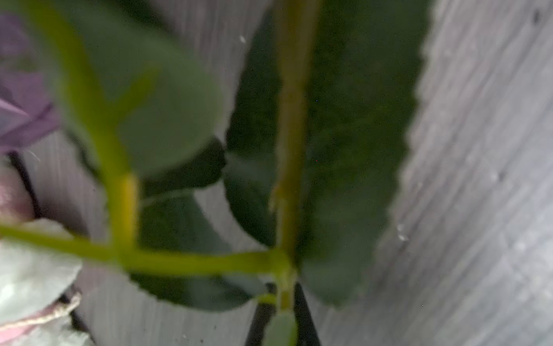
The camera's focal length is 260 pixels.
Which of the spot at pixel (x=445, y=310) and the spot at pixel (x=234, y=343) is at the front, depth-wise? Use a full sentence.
Of the spot at pixel (x=445, y=310) and the spot at pixel (x=234, y=343), nearest the camera position is the spot at pixel (x=445, y=310).
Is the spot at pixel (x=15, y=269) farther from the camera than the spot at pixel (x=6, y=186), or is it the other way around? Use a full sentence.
For the spot at pixel (x=15, y=269) versus the spot at pixel (x=6, y=186), the deeper object is the spot at pixel (x=6, y=186).
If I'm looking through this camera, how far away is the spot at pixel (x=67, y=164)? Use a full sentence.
The estimated depth of the spot at pixel (x=67, y=164) from the camera is 15.8 cm.
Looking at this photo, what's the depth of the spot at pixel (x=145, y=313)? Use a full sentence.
The range from the camera to the spot at pixel (x=145, y=313) is 16.7 cm.
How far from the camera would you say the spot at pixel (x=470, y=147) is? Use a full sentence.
The distance between the lens and the spot at pixel (x=470, y=147) is 6.2 cm.
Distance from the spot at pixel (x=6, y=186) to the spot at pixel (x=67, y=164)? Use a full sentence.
The estimated distance from the spot at pixel (x=6, y=186) to the spot at pixel (x=67, y=164) is 5.6 cm.
